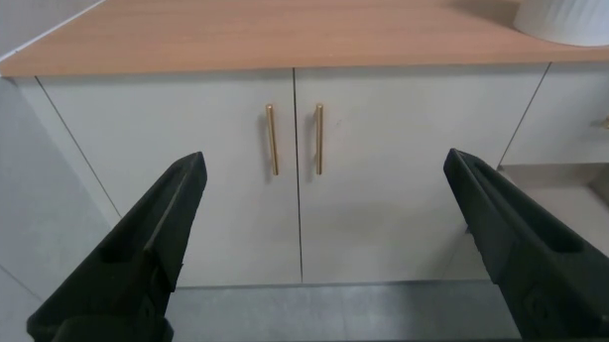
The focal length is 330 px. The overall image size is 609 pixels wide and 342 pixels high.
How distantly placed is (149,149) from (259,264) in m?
0.432

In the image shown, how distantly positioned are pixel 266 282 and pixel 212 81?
62.7cm

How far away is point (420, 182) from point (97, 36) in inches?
26.59

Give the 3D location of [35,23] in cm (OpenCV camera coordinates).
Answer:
(-47.2, -25.9, 56.2)

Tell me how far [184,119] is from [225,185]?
0.552ft

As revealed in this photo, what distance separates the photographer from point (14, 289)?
20.06 inches

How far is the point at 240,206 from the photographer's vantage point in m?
0.712

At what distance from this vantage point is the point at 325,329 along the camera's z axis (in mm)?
956

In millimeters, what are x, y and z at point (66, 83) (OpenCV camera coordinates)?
(-384, -141, 517)

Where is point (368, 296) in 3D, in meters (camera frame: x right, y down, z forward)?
(0.201, 0.400, 1.020)

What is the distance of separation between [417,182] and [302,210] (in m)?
0.254

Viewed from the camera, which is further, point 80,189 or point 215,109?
point 80,189

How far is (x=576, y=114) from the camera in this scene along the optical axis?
56.9 cm

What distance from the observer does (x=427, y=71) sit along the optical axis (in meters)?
0.505

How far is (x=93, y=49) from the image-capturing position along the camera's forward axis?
20.84 inches

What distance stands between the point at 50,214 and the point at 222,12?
0.526m

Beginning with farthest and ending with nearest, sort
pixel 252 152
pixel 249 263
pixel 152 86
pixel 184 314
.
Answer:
pixel 184 314, pixel 249 263, pixel 252 152, pixel 152 86

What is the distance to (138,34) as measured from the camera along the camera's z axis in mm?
587

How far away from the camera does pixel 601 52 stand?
0.483 metres

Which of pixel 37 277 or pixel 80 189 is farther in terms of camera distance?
pixel 80 189

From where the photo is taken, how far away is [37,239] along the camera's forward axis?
553mm

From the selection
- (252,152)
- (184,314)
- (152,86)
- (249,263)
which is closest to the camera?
(152,86)
